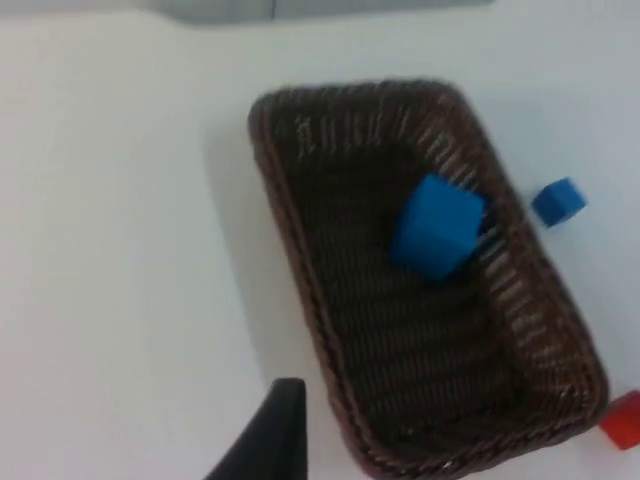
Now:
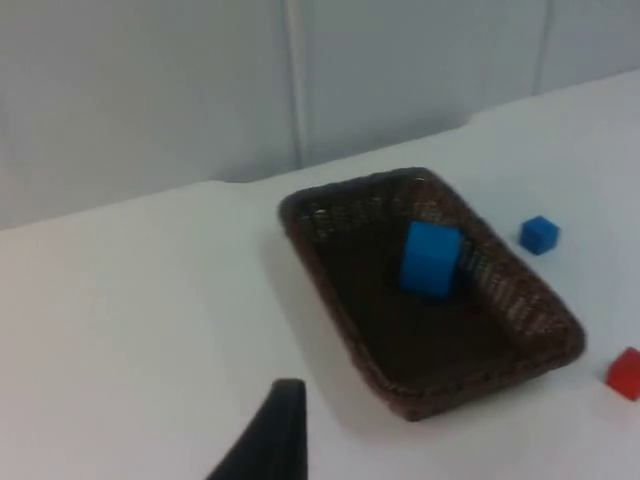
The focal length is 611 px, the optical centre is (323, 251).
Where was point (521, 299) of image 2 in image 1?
[537, 314]
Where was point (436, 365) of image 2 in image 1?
[419, 380]
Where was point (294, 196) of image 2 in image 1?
[275, 97]
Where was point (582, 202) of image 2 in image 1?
[608, 156]
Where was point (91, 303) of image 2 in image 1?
out of view
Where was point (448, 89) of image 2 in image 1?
out of view
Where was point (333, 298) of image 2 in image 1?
[313, 288]
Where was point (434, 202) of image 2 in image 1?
[452, 139]
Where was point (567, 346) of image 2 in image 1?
[590, 411]
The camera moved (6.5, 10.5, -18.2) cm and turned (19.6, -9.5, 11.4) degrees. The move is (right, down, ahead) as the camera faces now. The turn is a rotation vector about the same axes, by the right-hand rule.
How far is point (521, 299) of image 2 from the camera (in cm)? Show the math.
Same point in image 1: (537, 314)
Lens distortion: small
Corrected for the turn = (537, 314) rotated by (-19.6, 9.5, -11.4) degrees = (719, 491)
Shift in x = 719 - 521 = 198 px
Pixels from centre = 719 - 323 = 396 px
Depth = (focal length × move right - pixels from centre × move ahead) / shift = (611 × 6.5 - 396 × (-18.2)) / 198 = (3971.5 - (-7207.2)) / 198 = 11178.7 / 198 = 56.5 cm
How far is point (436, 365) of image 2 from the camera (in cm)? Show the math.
Same point in image 1: (419, 380)
Lens distortion: small
Corrected for the turn = (419, 380) rotated by (-19.6, 9.5, -11.4) degrees = (602, 599)
Shift in y = 599 - 365 = 234 px
Pixels from centre = 599 - 251 = 348 px
Depth = (focal length × move down - pixels from centre × move ahead) / shift = (611 × 10.5 - 348 × (-18.2)) / 234 = (6415.5 - (-6333.6)) / 234 = 12749.1 / 234 = 54.5 cm
